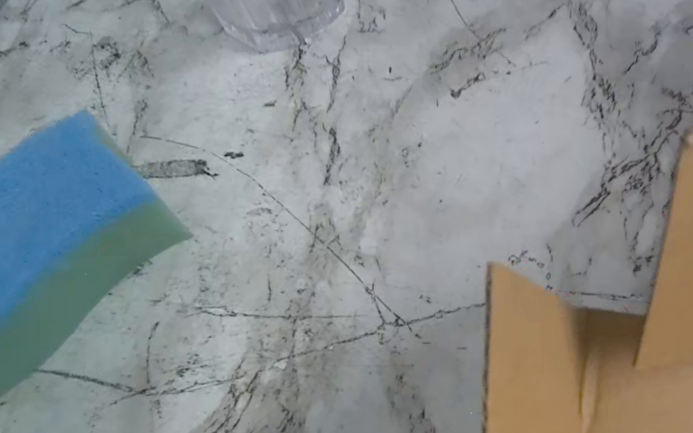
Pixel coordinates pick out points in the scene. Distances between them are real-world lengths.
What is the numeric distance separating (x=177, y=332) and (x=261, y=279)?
3.7 centimetres

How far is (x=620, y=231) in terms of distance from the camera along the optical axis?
19.8 cm

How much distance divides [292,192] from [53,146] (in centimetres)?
9.2

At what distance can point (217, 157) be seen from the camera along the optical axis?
0.907ft

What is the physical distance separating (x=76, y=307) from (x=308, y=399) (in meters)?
0.103

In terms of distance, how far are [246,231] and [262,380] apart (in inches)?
2.58

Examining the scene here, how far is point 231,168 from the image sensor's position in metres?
0.271

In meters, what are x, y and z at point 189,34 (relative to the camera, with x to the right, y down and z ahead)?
(-0.077, -0.084, 0.333)

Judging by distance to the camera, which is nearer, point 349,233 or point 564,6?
point 349,233

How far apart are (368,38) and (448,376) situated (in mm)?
174

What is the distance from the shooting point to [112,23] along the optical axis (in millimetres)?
354

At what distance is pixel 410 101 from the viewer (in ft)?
0.871

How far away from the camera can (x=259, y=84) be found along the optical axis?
298 millimetres

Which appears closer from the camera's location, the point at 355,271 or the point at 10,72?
the point at 355,271

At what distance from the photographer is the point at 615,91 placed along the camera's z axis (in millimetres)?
237

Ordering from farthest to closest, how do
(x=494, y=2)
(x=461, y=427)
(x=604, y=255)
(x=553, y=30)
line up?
(x=494, y=2)
(x=553, y=30)
(x=604, y=255)
(x=461, y=427)

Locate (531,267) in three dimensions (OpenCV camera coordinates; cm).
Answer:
(7.1, 1.8, 20.0)

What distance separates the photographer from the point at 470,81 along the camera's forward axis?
0.263 metres

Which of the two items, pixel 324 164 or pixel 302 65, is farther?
pixel 302 65

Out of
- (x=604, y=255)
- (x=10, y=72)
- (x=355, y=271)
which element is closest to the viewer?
(x=604, y=255)

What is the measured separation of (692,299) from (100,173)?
8.51 inches

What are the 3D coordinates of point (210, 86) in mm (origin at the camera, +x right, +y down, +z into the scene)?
(-62, -56, 305)

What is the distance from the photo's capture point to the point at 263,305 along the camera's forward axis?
0.737 ft
